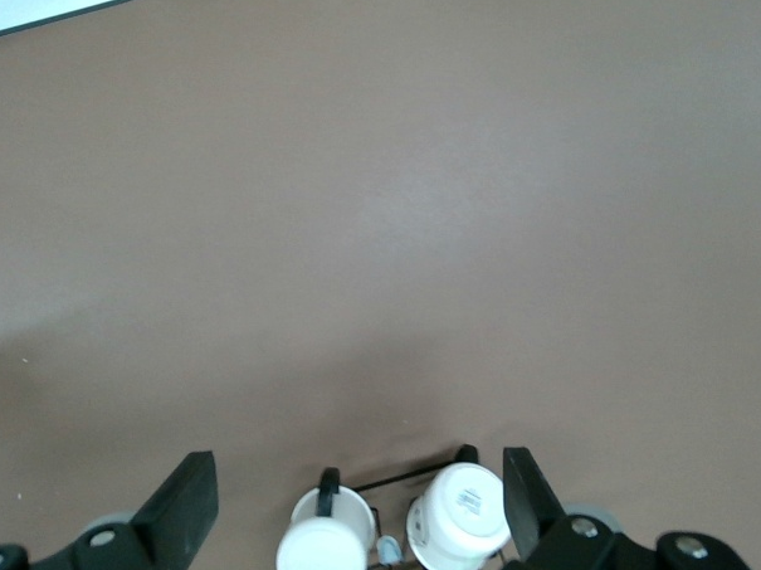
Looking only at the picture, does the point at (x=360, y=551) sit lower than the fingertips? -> Yes.
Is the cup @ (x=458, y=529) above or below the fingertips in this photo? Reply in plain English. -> In the photo, the cup @ (x=458, y=529) is below the fingertips.
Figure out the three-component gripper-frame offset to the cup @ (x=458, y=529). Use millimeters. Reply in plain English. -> Travel 76 millimeters right, 211 millimeters down and 274 millimeters forward.
